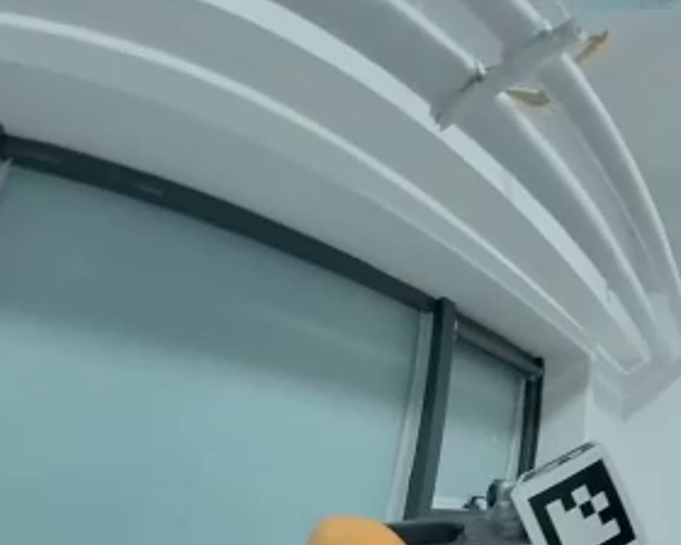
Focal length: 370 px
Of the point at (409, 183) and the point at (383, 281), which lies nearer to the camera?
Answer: The point at (409, 183).
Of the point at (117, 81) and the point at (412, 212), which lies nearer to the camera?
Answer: The point at (117, 81).
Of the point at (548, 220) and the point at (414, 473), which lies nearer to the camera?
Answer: The point at (414, 473).
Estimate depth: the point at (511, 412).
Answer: 1.88m.
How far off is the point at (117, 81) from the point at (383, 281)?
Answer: 1.06m.
